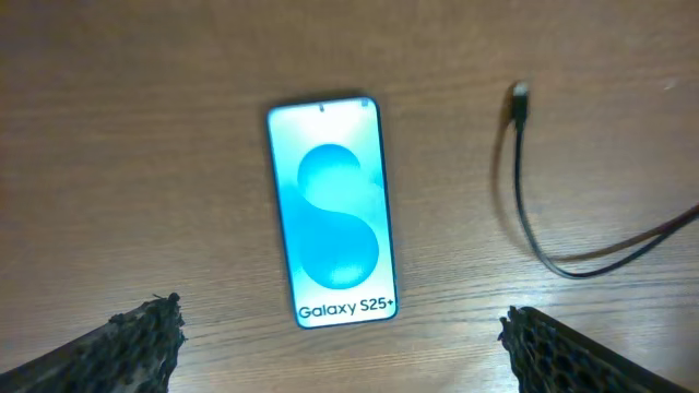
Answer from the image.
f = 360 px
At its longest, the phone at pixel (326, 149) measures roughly 15.7 centimeters.
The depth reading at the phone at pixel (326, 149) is 23.9 centimeters.
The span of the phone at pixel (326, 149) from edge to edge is 7.4 centimeters.
